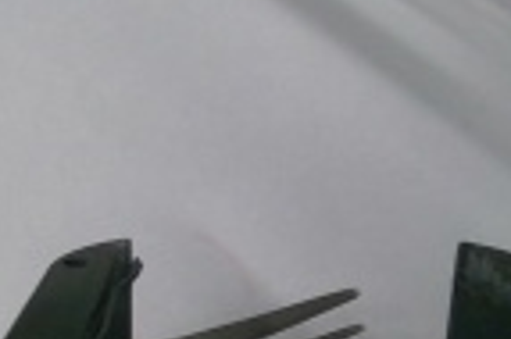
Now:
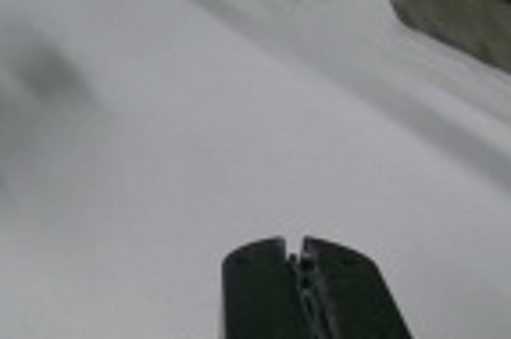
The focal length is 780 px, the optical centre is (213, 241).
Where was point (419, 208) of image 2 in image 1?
[184, 23]
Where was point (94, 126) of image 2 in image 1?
out of view
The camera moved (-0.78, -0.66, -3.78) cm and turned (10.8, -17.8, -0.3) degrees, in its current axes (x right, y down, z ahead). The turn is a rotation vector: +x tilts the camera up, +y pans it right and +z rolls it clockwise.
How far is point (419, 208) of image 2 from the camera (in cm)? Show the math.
Match in image 1: (184, 23)
Lens distortion: small
With the camera's turn undone = (184, 23) rotated by (-10.8, 17.8, 0.3) degrees = (430, 172)
Parallax in y = 172 - 208 = -36 px
Pixels from centre = 172 - 241 = -69 px
Depth = (focal length * move down - pixels from centre * move ahead) / parallax = (780 * (-0.66) - (-69) * (-3.78)) / (-36) = (-514.8 - 260.82) / (-36) = -775.62 / (-36) = 21.5 cm
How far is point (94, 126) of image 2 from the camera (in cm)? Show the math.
Match in image 1: out of view, so can't triangulate
Depth by eye ~ 30.4 cm
